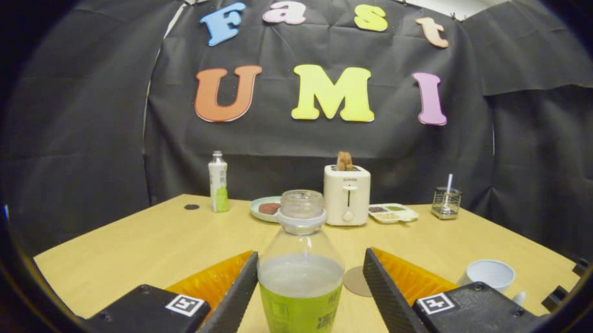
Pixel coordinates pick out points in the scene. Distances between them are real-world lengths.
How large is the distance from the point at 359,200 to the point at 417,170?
44.7 centimetres

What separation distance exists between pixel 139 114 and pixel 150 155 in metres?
0.234

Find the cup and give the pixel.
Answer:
(490, 273)

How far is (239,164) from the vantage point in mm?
812

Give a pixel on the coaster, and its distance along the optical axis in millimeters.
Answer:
(357, 282), 260 millimeters

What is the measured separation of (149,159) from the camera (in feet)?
2.618

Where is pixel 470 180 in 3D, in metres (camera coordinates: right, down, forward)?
(0.836, 0.073, 0.751)

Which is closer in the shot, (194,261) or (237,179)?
(194,261)

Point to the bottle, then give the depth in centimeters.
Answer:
[301,276], 11.0 centimeters

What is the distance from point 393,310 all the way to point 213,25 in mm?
1330

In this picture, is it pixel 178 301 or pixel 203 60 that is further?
pixel 203 60

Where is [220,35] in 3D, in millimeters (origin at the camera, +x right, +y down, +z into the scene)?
(-408, -782, 825)

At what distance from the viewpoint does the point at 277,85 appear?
32.25 inches

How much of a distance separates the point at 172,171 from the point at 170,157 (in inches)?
2.92

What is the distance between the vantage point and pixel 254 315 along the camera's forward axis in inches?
7.56

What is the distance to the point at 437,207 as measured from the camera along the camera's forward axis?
1.838ft

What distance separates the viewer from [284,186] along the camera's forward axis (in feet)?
2.648

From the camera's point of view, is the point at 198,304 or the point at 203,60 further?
the point at 203,60

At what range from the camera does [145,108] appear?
774 mm

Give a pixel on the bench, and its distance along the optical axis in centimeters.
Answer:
(145, 244), 31.7 centimeters

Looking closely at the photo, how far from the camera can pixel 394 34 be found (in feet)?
2.568
